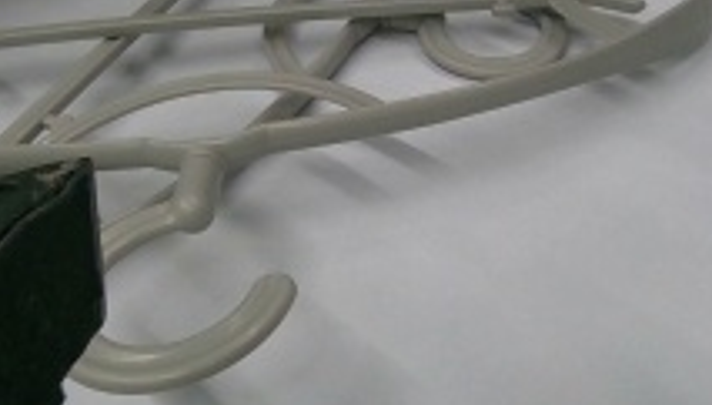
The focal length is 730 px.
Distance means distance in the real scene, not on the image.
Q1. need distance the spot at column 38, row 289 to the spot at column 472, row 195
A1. Approximately 18.7 centimeters.

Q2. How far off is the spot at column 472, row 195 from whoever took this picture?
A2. It's 24.9 centimeters away.

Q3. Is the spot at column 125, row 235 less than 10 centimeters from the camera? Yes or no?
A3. No.

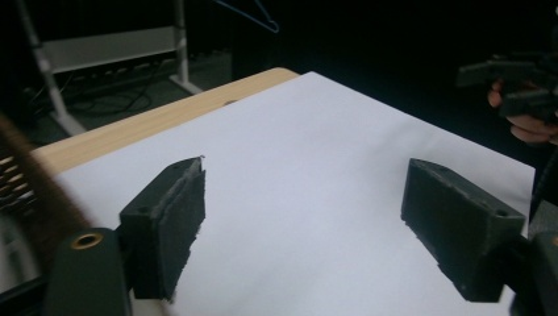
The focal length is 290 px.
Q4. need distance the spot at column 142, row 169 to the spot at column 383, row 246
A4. Approximately 32.2 centimeters.

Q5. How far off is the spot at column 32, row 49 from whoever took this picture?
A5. It's 132.0 centimeters away.

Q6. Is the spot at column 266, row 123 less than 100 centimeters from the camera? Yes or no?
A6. Yes.

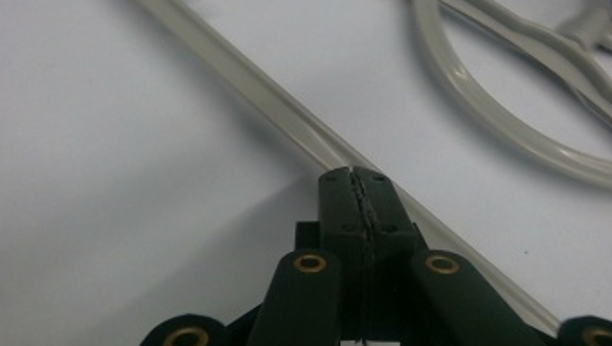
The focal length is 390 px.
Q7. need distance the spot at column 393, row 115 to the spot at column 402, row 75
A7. Approximately 1.8 centimeters.

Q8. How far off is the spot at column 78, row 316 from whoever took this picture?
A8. It's 10.5 centimeters away.

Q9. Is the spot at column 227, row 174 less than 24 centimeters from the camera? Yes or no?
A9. Yes.

